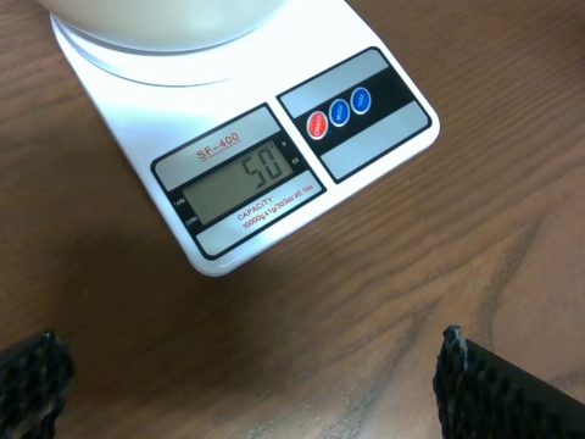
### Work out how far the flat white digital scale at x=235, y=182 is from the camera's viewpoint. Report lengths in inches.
About 7.3 in

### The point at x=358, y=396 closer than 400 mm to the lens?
Yes

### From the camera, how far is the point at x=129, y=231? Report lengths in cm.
About 18.9 cm

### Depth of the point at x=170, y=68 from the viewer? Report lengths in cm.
About 18.4 cm

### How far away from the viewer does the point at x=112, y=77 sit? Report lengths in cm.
About 19.0 cm

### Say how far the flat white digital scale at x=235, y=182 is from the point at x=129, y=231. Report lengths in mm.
About 58 mm

